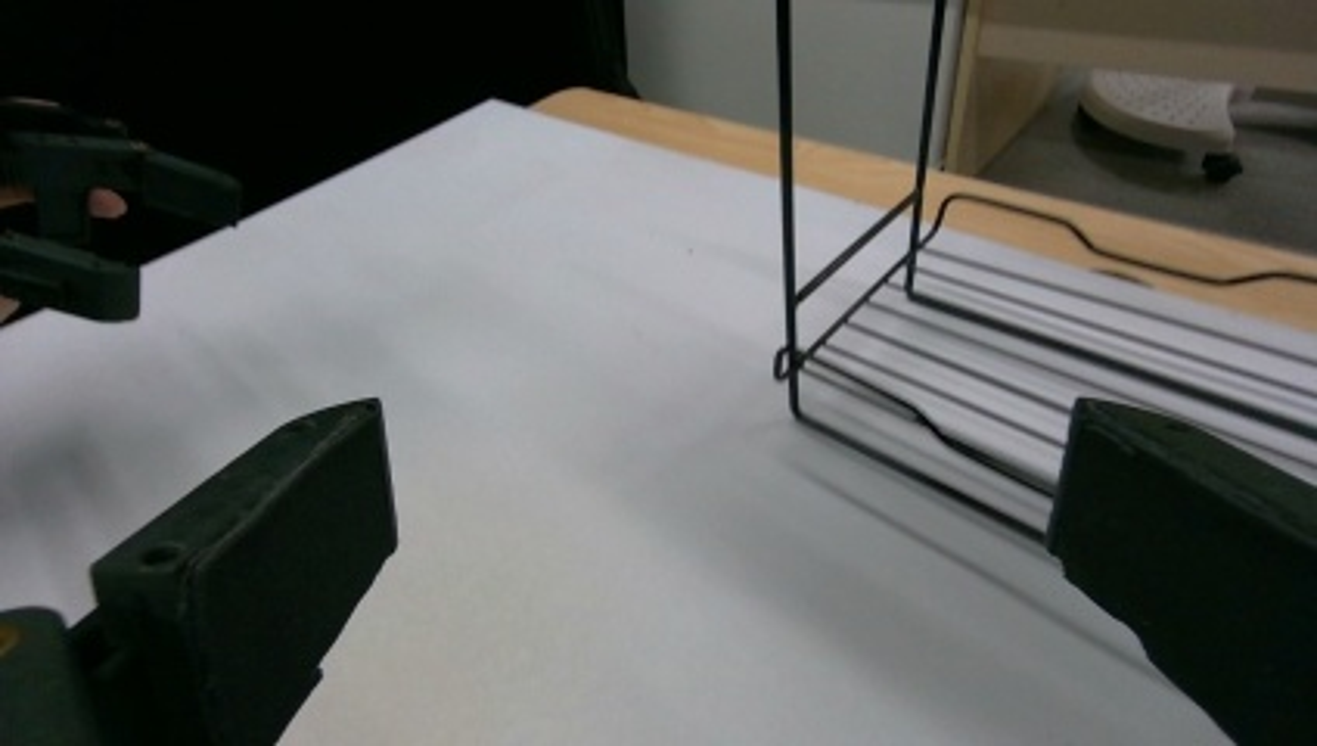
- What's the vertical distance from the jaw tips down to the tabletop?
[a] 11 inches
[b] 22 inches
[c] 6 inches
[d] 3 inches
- c
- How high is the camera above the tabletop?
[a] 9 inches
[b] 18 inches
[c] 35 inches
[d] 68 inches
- a
